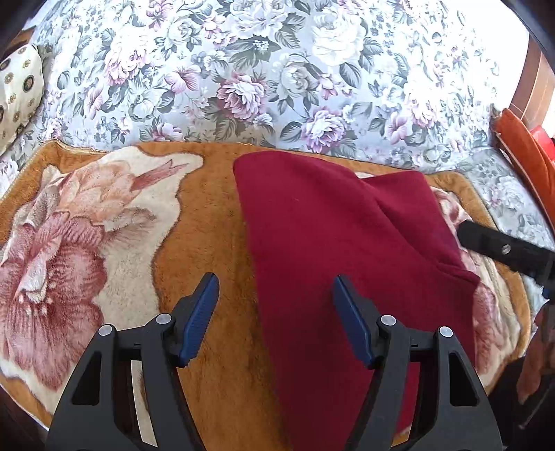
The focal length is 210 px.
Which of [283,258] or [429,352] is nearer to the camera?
[429,352]

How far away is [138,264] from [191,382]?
0.400ft

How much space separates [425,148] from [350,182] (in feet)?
1.13

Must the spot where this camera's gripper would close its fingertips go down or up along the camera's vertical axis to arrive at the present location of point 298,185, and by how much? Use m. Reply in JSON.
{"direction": "up", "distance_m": 0.072}

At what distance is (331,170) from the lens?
197mm

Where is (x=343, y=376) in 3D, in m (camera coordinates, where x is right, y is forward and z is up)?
(0.042, 0.101, -0.091)

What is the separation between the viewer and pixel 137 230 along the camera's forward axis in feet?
0.66

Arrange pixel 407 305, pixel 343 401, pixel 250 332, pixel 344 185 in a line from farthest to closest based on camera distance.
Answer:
pixel 344 185 → pixel 250 332 → pixel 407 305 → pixel 343 401

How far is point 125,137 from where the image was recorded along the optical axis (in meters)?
0.31

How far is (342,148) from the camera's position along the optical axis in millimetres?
369

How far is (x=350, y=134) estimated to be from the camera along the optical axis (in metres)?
0.35

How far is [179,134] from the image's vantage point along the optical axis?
0.33m

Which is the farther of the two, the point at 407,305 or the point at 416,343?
the point at 407,305

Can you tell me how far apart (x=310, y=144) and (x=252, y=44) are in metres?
0.21

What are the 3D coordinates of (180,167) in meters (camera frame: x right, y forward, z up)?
(-0.139, 0.287, 0.088)

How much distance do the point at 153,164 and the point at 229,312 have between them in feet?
0.83

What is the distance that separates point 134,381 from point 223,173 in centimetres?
27.1

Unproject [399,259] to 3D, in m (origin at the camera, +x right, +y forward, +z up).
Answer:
(0.096, 0.144, -0.025)

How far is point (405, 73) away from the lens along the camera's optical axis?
29.2 cm

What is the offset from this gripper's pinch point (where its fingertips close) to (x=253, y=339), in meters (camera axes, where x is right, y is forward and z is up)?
(-0.017, 0.024, -0.056)

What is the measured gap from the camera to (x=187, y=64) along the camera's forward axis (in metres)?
0.26

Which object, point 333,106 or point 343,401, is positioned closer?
point 343,401

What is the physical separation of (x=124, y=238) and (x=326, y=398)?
0.778 ft

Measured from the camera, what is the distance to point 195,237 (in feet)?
0.69

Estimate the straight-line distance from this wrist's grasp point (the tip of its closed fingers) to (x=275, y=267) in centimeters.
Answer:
1.6

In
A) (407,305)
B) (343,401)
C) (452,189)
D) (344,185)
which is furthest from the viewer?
(452,189)

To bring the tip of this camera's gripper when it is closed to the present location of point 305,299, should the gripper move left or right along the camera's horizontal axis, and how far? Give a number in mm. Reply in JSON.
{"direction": "right", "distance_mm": 20}
